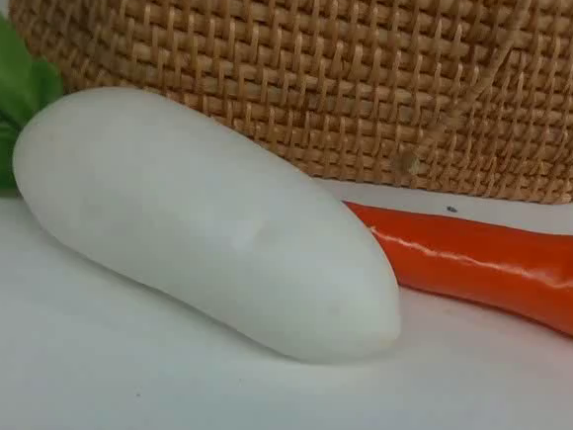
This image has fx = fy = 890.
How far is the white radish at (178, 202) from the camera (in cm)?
27.1
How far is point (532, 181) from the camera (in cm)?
35.6
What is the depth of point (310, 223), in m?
0.264
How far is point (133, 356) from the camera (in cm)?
26.1
